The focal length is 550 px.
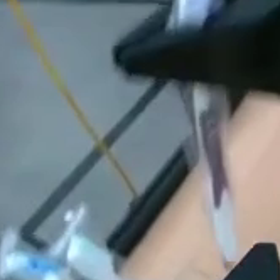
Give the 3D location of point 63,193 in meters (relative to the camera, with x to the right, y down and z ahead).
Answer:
(-0.266, 0.192, 2.022)

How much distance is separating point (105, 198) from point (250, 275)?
1.85 meters

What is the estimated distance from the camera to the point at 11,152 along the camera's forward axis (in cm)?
234.6

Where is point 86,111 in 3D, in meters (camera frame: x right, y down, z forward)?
(-0.214, -0.116, 2.399)

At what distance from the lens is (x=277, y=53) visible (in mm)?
224

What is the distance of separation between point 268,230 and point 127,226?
13.3cm

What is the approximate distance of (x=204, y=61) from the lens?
8.84 inches

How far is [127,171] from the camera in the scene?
6.545 ft

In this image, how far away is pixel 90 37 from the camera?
2.96m

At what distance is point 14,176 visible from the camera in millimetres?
2205

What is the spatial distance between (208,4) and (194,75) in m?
0.03

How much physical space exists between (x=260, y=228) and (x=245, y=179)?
68mm

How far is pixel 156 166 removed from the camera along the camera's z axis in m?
1.96

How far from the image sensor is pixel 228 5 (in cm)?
22.6

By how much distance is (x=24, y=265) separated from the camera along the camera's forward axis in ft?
0.96

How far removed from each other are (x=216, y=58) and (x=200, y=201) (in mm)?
325

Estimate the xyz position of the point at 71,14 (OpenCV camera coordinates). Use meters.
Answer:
(-0.376, -0.720, 3.285)
